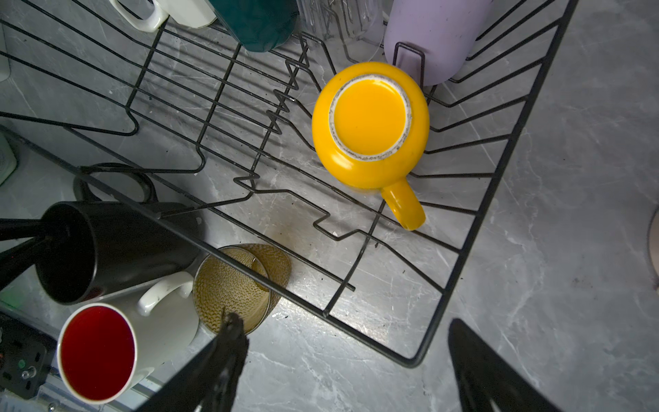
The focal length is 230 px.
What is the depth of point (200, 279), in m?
0.205
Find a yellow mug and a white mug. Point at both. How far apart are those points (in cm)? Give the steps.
Yellow mug: pixel (371, 119), depth: about 14.4 cm
White mug: pixel (147, 313), depth: about 21.8 cm
Gap in the image plane: about 25.3 cm
Depth gap = 21.8 - 14.4 = 7.4 cm
Straight-line distance = sqrt(gap in the image plane^2 + depth gap^2) = sqrt(25.3^2 + 7.4^2) = 26.4 cm
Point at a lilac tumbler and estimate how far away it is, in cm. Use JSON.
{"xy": [438, 26], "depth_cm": 17.1}
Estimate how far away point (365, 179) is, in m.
0.148
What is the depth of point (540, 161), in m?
0.246
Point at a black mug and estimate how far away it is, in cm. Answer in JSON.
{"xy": [117, 251], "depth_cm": 19.2}
